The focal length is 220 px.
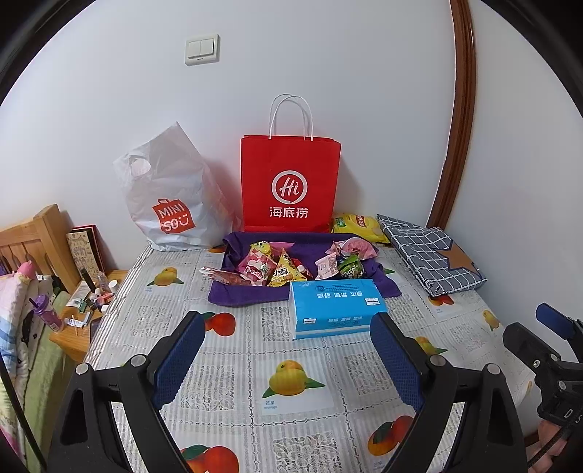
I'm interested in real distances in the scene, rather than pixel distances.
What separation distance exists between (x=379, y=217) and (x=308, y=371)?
57.0 cm

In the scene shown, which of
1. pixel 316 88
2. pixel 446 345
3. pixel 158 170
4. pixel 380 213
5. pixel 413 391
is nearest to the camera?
pixel 413 391

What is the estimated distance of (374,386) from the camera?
26.7 cm

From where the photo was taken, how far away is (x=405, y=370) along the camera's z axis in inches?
2.76

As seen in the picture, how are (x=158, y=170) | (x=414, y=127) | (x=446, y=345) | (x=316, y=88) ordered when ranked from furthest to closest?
(x=414, y=127)
(x=316, y=88)
(x=158, y=170)
(x=446, y=345)

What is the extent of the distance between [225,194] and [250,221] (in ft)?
0.43

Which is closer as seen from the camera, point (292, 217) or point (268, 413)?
point (268, 413)

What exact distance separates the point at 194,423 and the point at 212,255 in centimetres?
39.2

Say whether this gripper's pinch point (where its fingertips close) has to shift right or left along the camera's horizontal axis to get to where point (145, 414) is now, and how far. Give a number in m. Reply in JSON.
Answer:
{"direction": "left", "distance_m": 0.042}

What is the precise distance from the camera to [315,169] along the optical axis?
49.4cm

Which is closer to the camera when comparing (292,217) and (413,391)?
(413,391)

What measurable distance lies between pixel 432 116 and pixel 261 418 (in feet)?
2.84

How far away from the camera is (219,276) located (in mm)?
362

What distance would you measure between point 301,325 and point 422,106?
70.9cm

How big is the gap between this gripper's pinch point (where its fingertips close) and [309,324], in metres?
0.21

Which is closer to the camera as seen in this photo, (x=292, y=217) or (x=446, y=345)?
(x=446, y=345)

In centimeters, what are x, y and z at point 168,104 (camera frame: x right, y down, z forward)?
(-31.5, -39.2, 43.3)

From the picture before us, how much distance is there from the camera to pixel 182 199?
44.7cm

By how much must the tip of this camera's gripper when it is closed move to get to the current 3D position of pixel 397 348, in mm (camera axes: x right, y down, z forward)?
(46, 5, -50)

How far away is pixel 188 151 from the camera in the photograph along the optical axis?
413 mm

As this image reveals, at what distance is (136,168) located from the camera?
36.4cm

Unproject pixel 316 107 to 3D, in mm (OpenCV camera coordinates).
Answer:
(77, -380, 495)

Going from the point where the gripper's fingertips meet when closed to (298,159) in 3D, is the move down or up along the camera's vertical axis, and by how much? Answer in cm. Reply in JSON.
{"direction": "up", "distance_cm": 24.6}

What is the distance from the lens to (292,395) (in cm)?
25.9

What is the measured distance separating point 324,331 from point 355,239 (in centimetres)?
23.4

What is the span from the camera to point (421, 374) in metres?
0.06

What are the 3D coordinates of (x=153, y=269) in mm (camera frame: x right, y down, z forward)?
(-320, 41, 468)
